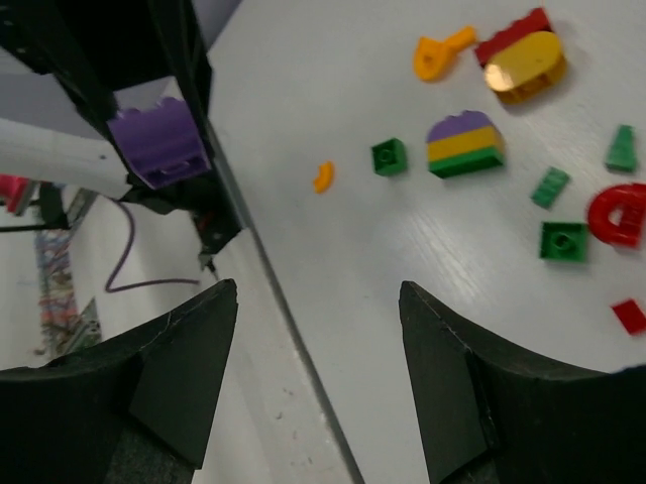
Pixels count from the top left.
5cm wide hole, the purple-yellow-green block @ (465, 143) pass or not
Nope

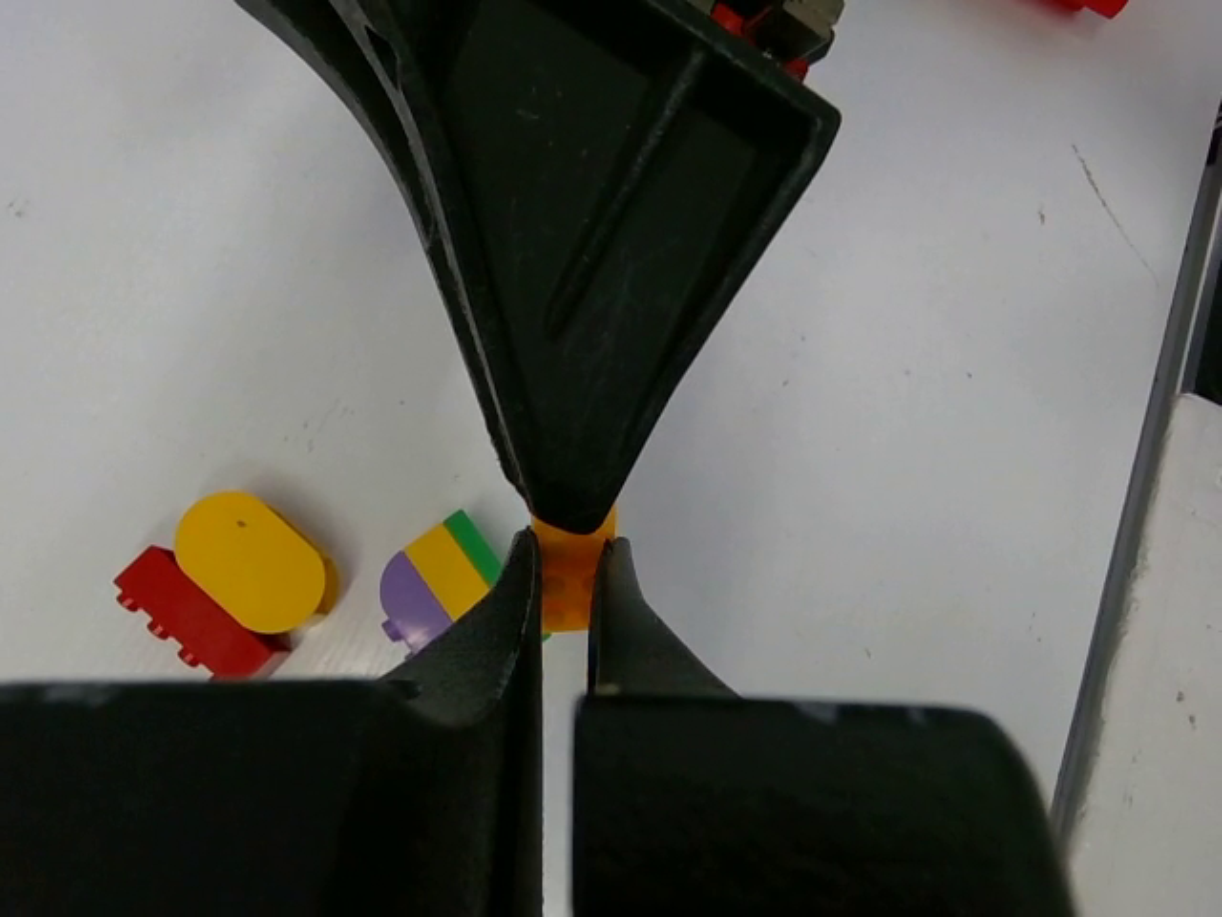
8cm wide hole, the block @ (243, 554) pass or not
Yep

